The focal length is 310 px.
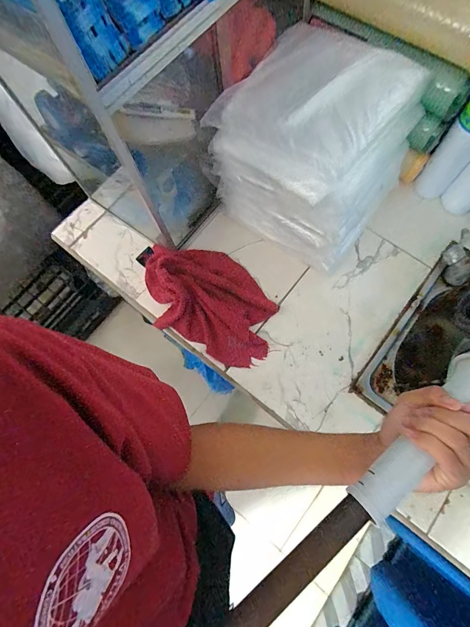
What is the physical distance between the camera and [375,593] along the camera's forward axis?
3.287 feet

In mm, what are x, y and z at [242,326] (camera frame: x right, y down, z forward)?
(15, 24, 549)

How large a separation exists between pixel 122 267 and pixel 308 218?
362 millimetres

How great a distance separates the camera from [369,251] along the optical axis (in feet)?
1.89

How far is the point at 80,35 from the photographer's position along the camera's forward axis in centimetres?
28.3

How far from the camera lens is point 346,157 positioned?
1.321ft

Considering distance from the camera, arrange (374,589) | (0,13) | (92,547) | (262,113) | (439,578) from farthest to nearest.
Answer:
(374,589) → (439,578) → (262,113) → (0,13) → (92,547)

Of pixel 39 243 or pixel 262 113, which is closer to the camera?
pixel 262 113

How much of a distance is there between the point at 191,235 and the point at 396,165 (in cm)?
37.9

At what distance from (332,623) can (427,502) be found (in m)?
0.92

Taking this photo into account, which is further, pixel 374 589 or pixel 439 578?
pixel 374 589

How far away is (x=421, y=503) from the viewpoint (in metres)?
0.45

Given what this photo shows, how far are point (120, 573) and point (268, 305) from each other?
413 mm

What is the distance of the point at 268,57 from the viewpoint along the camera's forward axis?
454 millimetres

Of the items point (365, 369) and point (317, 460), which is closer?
point (317, 460)

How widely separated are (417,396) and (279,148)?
362mm

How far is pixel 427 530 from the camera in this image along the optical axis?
434 millimetres

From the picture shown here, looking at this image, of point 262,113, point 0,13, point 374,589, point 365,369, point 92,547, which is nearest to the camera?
point 92,547

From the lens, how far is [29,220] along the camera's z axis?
43.47 inches

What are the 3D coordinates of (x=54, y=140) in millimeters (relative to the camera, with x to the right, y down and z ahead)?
(-270, -260, 489)

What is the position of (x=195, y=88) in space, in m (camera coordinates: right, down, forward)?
(-0.057, -0.333, 0.472)

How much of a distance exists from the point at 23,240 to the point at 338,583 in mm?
1657

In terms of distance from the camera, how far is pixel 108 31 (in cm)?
30.2
